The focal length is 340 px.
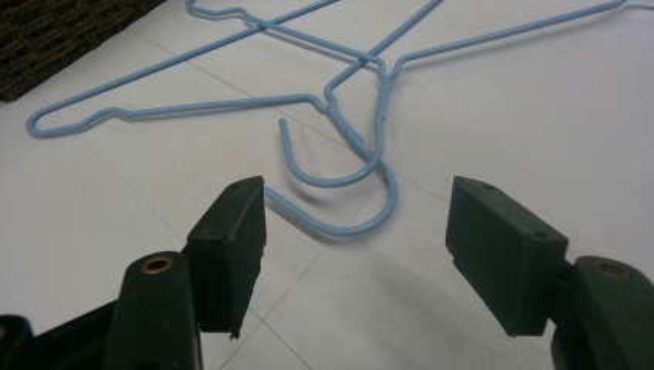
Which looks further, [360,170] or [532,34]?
[532,34]

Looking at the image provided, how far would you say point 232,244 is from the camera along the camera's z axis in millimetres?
69

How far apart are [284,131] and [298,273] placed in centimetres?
8.4

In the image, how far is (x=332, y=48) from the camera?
0.23 m

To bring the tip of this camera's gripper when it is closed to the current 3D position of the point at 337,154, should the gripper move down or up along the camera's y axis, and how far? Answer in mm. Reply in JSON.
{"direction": "up", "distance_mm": 22}

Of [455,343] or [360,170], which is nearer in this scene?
[455,343]

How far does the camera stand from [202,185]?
7.29 inches

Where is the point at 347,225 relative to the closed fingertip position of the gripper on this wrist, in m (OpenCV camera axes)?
(0.001, 0.013, 0.044)

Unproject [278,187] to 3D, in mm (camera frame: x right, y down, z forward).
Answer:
(-25, 1, 176)

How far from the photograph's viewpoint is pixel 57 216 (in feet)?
0.63

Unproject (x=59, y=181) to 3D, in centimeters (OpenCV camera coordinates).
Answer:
(-16.6, -0.2, 20.7)

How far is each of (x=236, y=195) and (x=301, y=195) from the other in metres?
0.09

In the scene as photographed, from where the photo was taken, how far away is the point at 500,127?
0.568 feet

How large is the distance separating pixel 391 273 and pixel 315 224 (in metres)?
0.04

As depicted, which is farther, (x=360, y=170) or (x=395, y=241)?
(x=360, y=170)

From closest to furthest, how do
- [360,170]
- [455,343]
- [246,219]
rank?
[246,219] → [455,343] → [360,170]

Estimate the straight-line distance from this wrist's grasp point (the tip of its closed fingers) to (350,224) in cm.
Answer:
4.7

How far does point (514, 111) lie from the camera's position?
177 mm

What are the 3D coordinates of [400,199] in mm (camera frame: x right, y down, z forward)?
(35, 7, 160)

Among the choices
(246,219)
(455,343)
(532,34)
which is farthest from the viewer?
(532,34)

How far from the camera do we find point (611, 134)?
159mm

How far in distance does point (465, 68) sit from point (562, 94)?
0.05 metres

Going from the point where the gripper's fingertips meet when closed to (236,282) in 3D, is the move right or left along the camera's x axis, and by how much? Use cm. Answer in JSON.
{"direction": "left", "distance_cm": 2.8}

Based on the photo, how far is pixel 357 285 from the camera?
14.1 centimetres

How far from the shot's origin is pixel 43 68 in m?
0.27

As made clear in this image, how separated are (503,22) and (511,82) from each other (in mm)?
59

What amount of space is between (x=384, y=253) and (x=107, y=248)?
0.465ft
